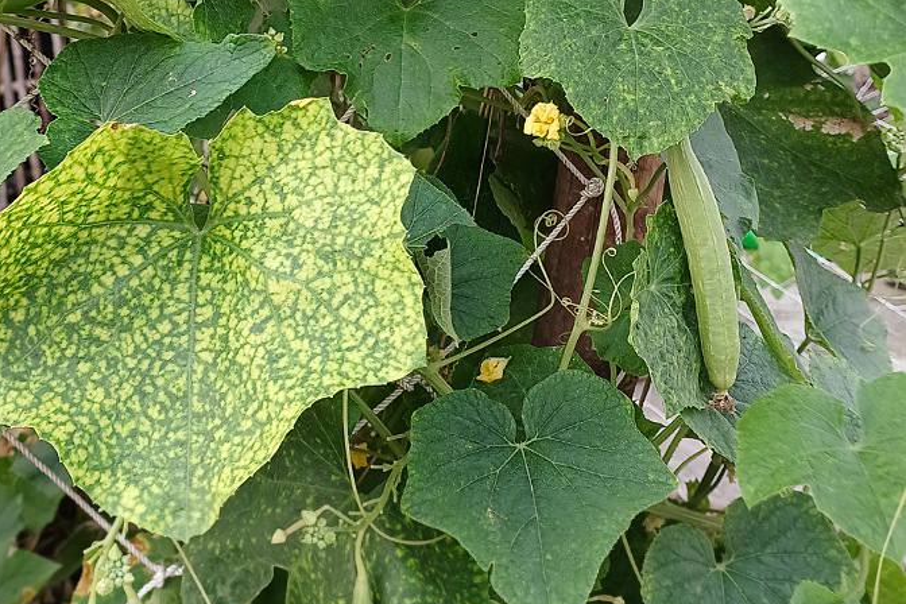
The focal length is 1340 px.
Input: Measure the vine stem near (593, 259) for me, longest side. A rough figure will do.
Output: approximately 10cm
